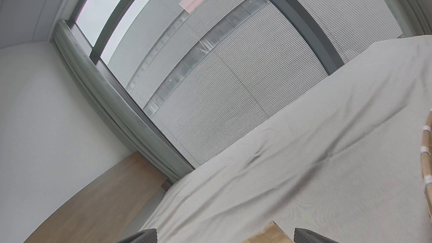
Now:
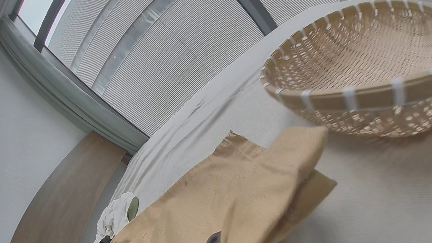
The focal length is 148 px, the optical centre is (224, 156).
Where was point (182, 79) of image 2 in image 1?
[236, 114]
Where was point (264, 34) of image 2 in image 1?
[328, 73]
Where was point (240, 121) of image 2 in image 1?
[341, 220]
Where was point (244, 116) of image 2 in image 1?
[347, 211]
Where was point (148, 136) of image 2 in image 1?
[193, 167]
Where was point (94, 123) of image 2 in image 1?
[140, 144]
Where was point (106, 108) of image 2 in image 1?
[154, 132]
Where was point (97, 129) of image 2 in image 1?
[141, 150]
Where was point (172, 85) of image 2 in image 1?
[225, 119]
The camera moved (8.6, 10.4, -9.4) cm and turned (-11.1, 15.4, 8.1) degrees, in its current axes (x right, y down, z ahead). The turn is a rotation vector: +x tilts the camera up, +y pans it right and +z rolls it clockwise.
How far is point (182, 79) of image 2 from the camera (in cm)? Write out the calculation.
Same point in image 1: (236, 114)
Lens distortion: too large to triangulate
Depth: about 103.7 cm
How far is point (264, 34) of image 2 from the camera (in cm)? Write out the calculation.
Same point in image 1: (328, 73)
Lens distortion: too large to triangulate
Depth: about 88.5 cm
